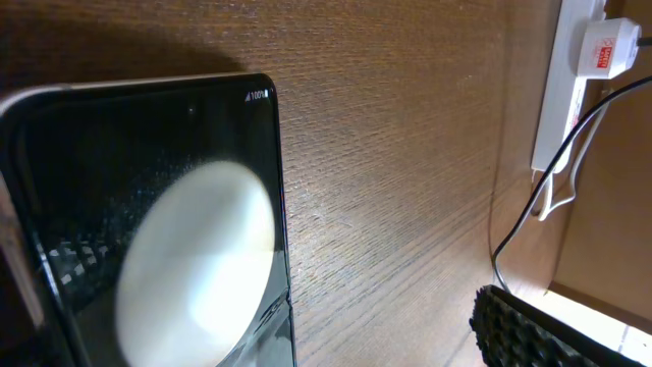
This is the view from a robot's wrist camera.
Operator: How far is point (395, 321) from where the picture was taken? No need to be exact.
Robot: 21cm
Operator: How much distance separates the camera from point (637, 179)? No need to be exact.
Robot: 63cm
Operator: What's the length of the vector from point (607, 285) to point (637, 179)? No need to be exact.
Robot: 25cm
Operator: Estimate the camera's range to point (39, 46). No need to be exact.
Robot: 7cm
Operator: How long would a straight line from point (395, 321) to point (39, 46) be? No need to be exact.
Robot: 21cm
